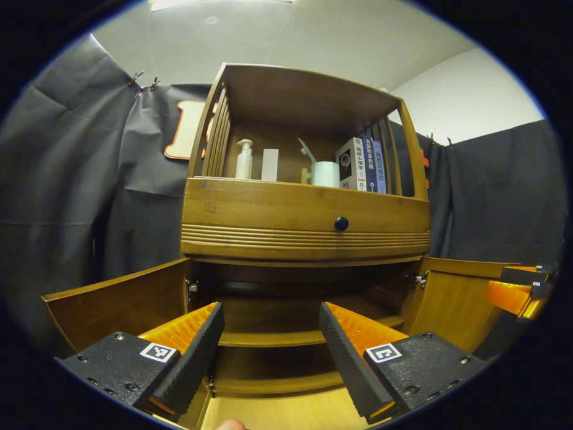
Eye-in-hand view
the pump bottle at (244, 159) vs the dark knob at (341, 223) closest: the dark knob
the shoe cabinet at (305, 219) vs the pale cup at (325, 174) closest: the shoe cabinet
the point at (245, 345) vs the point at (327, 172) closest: the point at (245, 345)
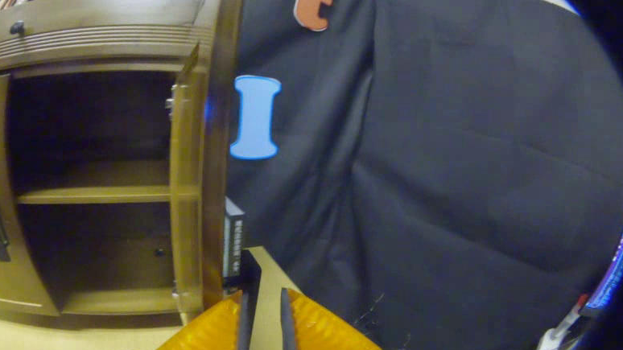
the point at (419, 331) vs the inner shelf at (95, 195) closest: the inner shelf at (95, 195)
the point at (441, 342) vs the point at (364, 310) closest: the point at (441, 342)
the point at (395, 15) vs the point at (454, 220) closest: the point at (454, 220)
